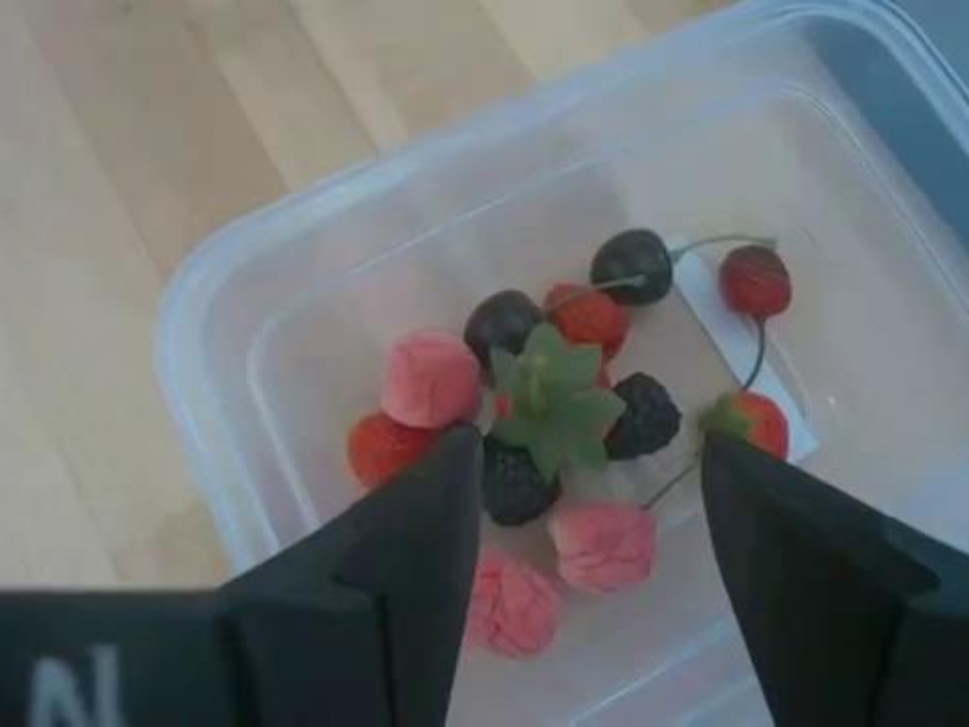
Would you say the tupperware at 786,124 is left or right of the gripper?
Right
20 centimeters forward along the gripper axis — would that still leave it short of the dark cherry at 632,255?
Nope
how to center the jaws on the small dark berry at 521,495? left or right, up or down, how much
Left by 1.5 centimeters, down by 3.9 centimeters
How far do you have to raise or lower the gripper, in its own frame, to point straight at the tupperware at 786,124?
Up by 5.4 centimeters
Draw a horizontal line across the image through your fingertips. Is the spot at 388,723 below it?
Yep
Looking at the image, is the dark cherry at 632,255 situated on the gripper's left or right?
Right
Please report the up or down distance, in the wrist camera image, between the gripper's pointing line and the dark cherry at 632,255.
Up by 1.7 centimeters
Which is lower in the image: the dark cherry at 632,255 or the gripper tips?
The gripper tips
